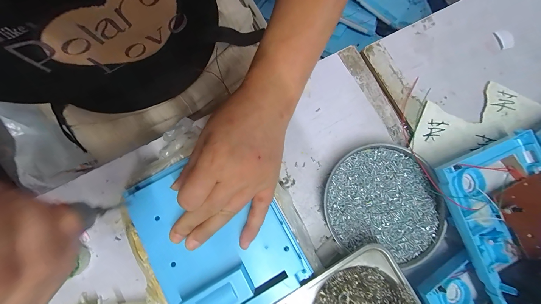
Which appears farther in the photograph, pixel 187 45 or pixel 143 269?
pixel 187 45

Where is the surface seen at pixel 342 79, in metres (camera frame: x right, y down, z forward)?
(0.097, -0.097, 0.311)

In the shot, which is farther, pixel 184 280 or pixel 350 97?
pixel 350 97

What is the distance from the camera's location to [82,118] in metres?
0.34

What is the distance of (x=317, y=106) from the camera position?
0.30 m

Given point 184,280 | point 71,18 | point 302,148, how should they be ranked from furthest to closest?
point 302,148, point 184,280, point 71,18

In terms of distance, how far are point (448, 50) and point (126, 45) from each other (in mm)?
388

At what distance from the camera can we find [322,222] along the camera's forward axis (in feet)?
0.92

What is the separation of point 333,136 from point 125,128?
304 mm

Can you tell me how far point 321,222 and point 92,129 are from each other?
35.7cm

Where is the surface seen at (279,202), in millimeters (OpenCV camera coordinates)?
(9, 53, 246)

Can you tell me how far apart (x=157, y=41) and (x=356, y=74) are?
23.9cm

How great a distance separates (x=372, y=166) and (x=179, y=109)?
282mm

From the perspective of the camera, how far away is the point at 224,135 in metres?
0.18

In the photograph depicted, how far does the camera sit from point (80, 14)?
0.488 feet

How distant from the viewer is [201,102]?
1.153 feet

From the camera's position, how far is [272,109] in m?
0.21

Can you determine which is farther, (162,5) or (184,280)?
(184,280)

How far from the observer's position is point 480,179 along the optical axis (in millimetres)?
255

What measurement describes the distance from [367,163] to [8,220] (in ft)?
0.96

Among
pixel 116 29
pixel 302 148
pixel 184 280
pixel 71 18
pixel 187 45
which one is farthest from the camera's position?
pixel 187 45

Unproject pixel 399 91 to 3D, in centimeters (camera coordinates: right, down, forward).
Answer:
(16.6, -7.8, 30.0)

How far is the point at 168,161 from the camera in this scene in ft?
0.82
